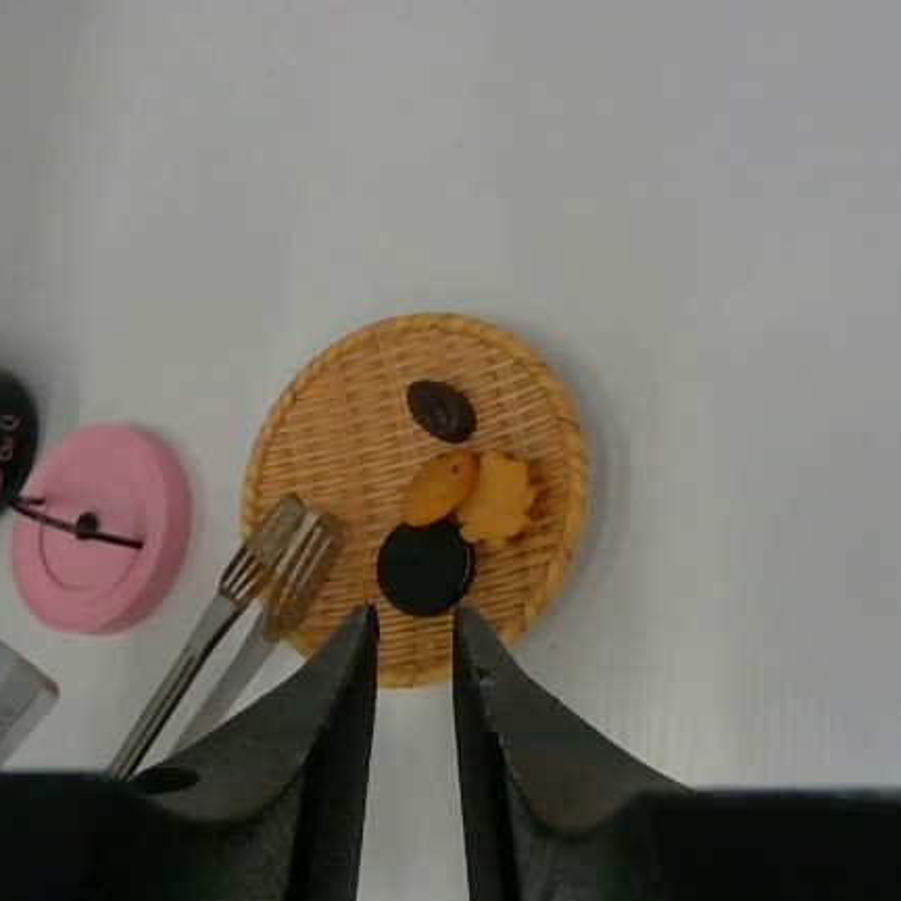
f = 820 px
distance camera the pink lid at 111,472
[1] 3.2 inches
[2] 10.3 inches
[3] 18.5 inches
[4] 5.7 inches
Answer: 3
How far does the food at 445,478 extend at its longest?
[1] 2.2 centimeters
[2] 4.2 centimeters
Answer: 2
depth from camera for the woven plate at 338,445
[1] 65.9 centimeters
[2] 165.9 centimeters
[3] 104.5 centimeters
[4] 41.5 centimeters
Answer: 4
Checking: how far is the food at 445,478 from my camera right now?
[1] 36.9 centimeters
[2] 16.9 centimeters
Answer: 1
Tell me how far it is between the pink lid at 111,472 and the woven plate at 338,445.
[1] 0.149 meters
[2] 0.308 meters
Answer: 1
